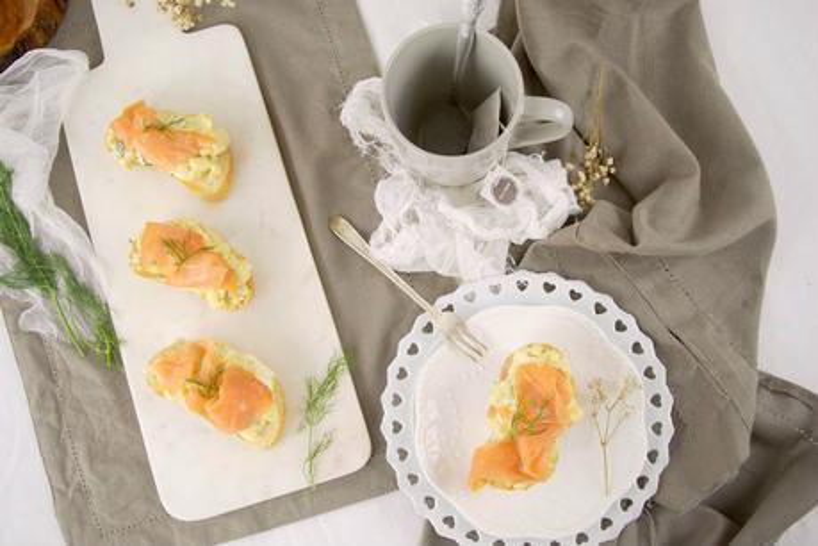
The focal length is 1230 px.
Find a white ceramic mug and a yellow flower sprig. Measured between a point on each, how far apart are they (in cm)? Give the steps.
White ceramic mug: pixel (480, 79), depth: about 78.8 cm
Yellow flower sprig: pixel (592, 156), depth: about 83.2 cm
Offset across the image: about 9.1 cm
Depth offset = 83.2 - 78.8 = 4.4 cm
Distance = sqrt(offset across the image^2 + depth offset^2) = sqrt(9.1^2 + 4.4^2) = 10.1 cm
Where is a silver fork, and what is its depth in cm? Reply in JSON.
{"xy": [435, 314], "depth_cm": 81.1}
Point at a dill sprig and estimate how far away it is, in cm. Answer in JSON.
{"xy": [319, 413], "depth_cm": 83.1}
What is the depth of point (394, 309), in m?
0.85
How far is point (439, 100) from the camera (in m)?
0.81
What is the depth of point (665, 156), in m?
0.82
